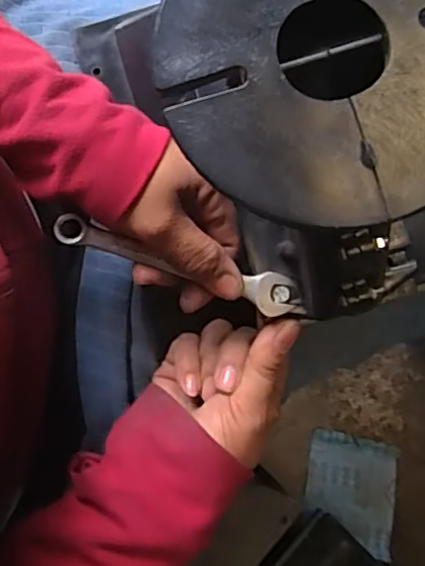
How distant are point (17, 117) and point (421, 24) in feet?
0.607

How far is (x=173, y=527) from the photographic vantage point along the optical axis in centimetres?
32.6

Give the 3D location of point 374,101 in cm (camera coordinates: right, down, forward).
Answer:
(5.2, -5.9, 18.4)

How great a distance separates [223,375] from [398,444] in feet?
1.906

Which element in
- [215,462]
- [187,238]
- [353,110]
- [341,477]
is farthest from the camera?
[341,477]

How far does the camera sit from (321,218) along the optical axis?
0.617ft

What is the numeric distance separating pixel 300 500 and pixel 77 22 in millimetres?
618

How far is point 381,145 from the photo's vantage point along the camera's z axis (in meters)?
0.186

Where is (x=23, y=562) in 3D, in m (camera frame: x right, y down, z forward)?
(-0.100, 0.141, 0.336)

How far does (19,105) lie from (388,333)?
0.304 meters

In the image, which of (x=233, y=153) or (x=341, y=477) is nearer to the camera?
(x=233, y=153)

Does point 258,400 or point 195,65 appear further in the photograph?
point 258,400

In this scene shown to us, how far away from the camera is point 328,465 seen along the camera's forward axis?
0.839 meters

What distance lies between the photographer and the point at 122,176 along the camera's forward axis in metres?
0.276

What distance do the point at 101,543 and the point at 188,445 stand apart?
63 millimetres

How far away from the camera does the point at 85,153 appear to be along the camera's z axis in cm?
27.0

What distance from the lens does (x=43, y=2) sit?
0.411 metres

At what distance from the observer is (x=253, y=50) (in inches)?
7.23

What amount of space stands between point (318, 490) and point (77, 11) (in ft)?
2.212

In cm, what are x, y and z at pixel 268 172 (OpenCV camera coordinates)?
(1.8, -3.7, 18.7)

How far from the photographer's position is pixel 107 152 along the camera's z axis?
0.272m

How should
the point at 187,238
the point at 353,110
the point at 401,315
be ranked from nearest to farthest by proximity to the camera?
the point at 353,110 → the point at 187,238 → the point at 401,315

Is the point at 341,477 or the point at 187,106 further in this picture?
the point at 341,477
